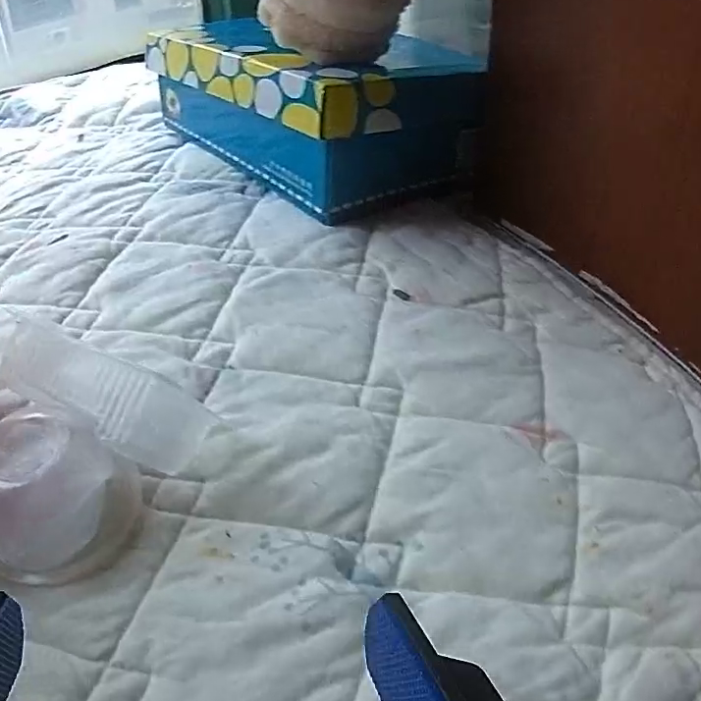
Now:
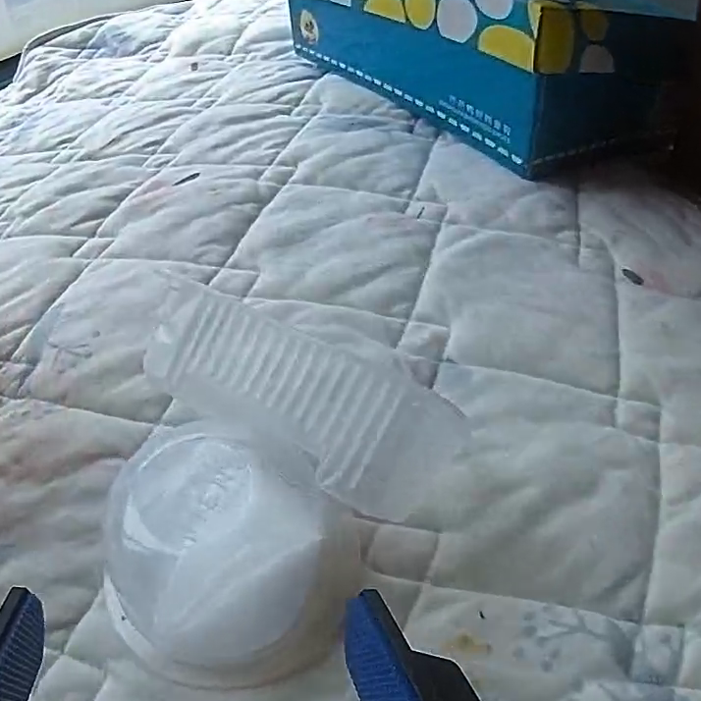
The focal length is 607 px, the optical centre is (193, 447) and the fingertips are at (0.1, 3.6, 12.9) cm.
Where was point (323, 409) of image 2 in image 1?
[112, 406]
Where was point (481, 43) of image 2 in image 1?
[284, 118]
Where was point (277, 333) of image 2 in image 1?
[89, 357]
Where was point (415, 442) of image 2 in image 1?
[172, 425]
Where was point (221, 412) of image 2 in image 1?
[54, 410]
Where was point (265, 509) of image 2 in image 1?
[73, 471]
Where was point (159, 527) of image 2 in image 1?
[6, 483]
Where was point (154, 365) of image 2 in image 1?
[14, 381]
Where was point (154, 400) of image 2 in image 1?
[17, 404]
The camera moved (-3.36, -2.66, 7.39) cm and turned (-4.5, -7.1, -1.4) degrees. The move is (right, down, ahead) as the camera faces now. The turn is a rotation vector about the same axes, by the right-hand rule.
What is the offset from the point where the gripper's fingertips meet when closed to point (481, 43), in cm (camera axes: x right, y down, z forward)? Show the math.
In image 1: (284, 118)
Lens distortion: too large to triangulate
Estimated depth ≈ 19.3 cm
Right of the camera ≈ 12.2 cm
Down from the camera ≈ -17.1 cm
Offset = (right, down, depth) − fingertips = (12.2, -17.1, 19.3) − (0.1, 3.6, 12.9) = (12.1, -20.7, 6.4) cm
Between the fingers? no
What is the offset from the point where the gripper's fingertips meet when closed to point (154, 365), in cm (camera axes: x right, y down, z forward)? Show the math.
In image 1: (14, 381)
Lens distortion: too large to triangulate
Estimated depth ≈ 15.3 cm
Right of the camera = (x − centre x) × depth / focal length = (154 − 193) × 15.3 / 607 = -1.0 cm
Down from the camera = (y − centre y) × depth / focal length = (365 − 447) × 15.3 / 607 = -2.1 cm
Offset = (right, down, depth) − fingertips = (-1.0, -2.1, 15.3) − (0.1, 3.6, 12.9) = (-1.1, -5.7, 2.4) cm
Between the fingers? no
